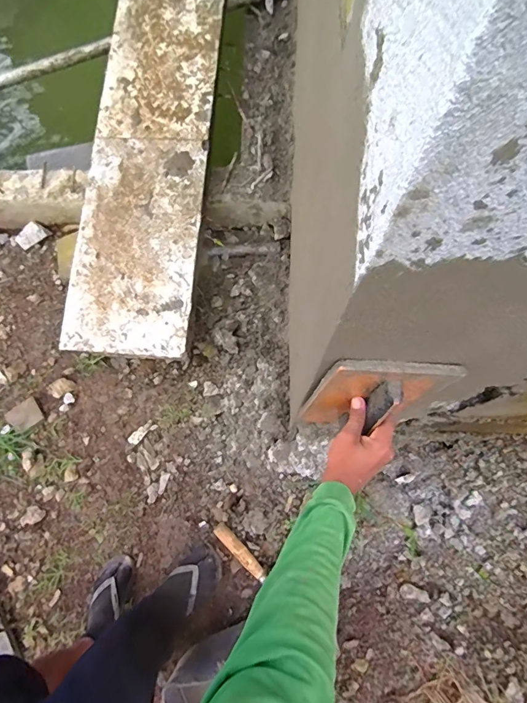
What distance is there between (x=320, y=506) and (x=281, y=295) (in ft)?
3.238

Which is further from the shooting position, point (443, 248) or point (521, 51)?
point (443, 248)

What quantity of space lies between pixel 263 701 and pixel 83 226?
4.516 ft

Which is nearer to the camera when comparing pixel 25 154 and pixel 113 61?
pixel 113 61

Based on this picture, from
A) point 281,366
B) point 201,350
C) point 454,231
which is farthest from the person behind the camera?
point 201,350

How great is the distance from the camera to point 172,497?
118.5 centimetres

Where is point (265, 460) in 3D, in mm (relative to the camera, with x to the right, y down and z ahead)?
(4, 293, 1085)

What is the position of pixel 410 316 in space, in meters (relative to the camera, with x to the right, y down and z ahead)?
(0.121, -0.029, 0.341)

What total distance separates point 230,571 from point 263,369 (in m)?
0.566

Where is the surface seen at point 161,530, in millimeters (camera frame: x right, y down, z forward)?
(-302, 526, 1170)

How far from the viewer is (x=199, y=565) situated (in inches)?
42.14

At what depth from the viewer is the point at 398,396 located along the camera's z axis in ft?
1.583

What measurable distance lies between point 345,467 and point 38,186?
5.042 feet

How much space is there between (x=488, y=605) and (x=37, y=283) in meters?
1.757

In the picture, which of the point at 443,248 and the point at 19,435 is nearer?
the point at 443,248

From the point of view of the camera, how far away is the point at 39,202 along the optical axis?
145.6cm

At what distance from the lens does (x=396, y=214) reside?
0.207 m

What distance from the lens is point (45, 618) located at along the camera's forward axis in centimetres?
113.3

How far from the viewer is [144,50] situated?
4.870 ft

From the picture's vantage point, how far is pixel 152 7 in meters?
1.522

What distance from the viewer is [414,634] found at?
3.515 feet

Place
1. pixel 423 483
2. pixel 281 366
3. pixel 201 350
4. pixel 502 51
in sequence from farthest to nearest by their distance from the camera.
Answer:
pixel 201 350 → pixel 281 366 → pixel 423 483 → pixel 502 51

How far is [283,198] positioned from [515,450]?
1.046 m
